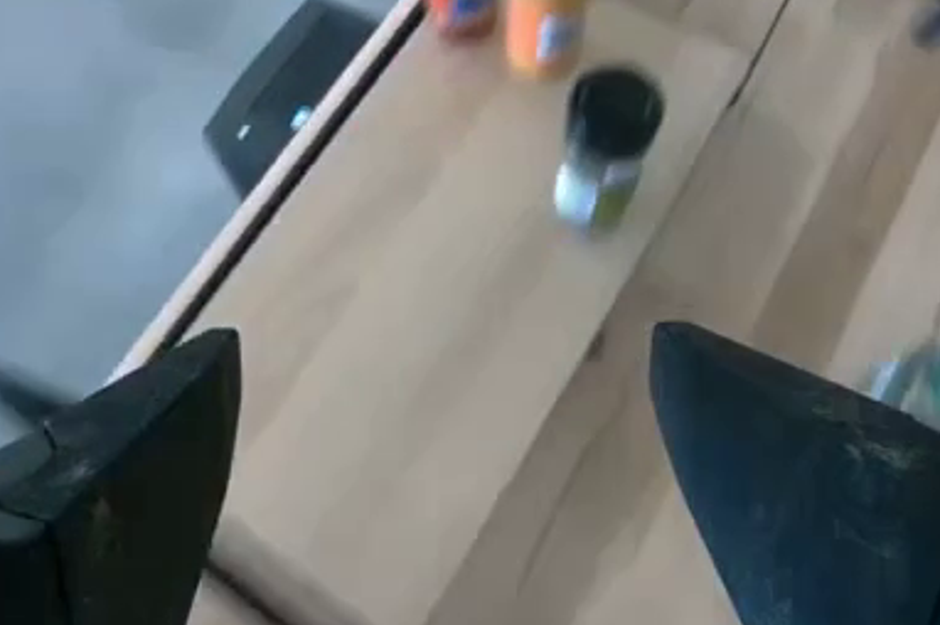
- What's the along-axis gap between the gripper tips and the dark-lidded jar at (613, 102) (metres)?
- 0.271 metres
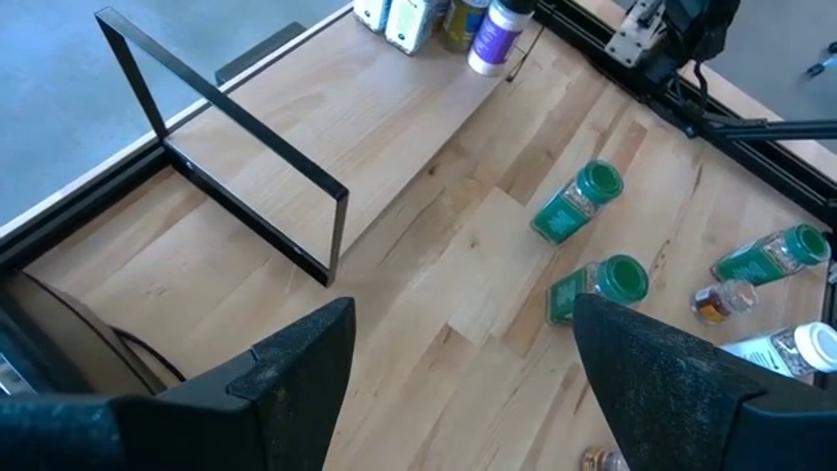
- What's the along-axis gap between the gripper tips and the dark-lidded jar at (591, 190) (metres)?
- 0.308 metres
